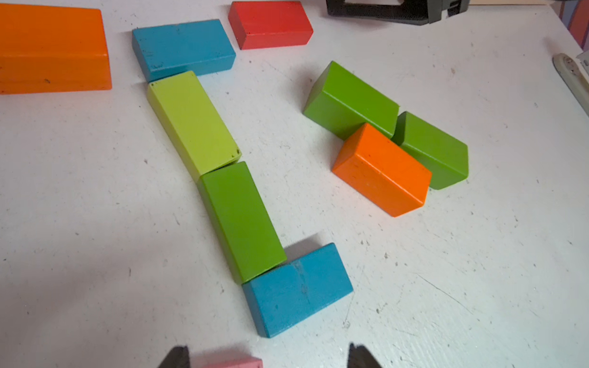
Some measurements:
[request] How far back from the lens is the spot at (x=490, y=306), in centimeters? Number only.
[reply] 25.8
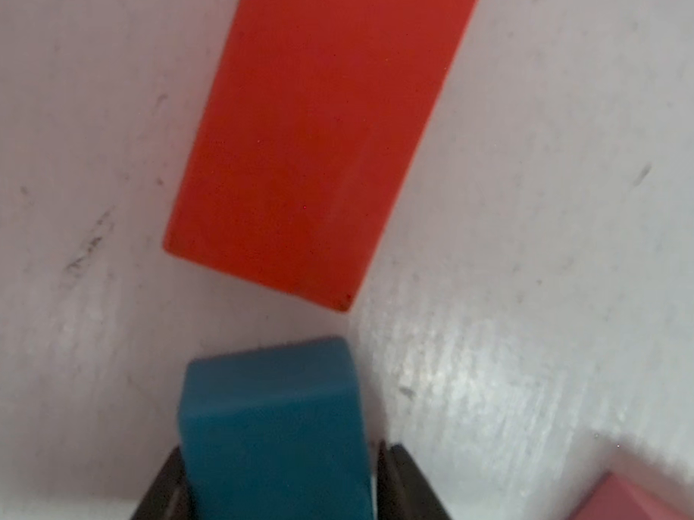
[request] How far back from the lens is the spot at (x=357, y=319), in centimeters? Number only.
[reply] 9.6
